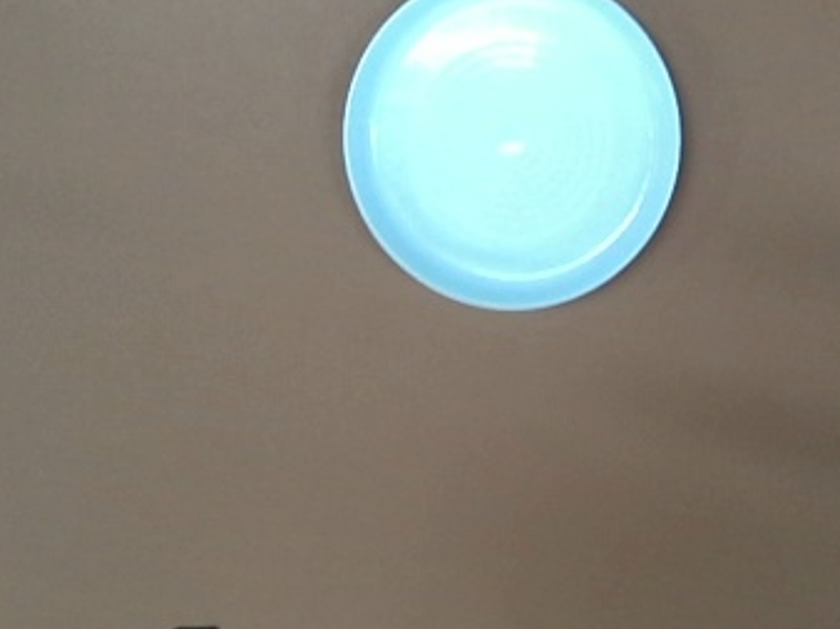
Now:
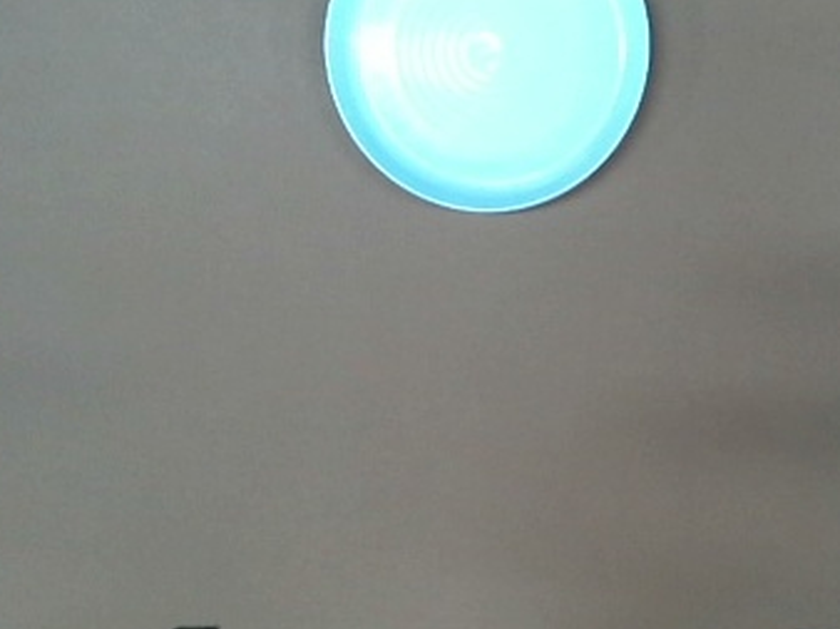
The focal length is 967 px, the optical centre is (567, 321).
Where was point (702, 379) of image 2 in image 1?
[669, 503]
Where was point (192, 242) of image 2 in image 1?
[178, 275]
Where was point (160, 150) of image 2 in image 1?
[160, 177]
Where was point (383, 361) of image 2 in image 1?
[353, 428]
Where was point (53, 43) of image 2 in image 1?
[67, 49]
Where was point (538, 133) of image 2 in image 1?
[549, 233]
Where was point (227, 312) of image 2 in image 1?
[203, 350]
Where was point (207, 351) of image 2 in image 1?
[176, 386]
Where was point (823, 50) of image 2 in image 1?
out of view
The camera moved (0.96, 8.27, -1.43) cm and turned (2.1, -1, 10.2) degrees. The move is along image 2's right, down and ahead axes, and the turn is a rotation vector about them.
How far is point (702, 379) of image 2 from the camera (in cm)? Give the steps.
In image 1: (669, 503)
Lens distortion: small
With the camera's turn undone = (669, 503) rotated by (-2.1, 1, -10.2) degrees = (721, 518)
Disparity in y = 518 - 379 = 139 px
Pixels from centre = 518 - 321 = 197 px
Depth = (focal length * move down - pixels from centre * move ahead) / disparity = (967 * 8.27 - 197 * (-1.43)) / 139 = (7997.09 - (-281.71)) / 139 = 8278.8 / 139 = 59.6 cm
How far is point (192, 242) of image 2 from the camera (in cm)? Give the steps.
In image 1: (178, 275)
Lens distortion: small
With the camera's turn undone = (178, 275) rotated by (-2.1, 1, -10.2) degrees = (198, 378)
Disparity in y = 378 - 242 = 136 px
Pixels from centre = 378 - 321 = 57 px
Depth = (focal length * move down - pixels from centre * move ahead) / disparity = (967 * 8.27 - 57 * (-1.43)) / 136 = (7997.09 - (-81.51)) / 136 = 8078.6 / 136 = 59.4 cm
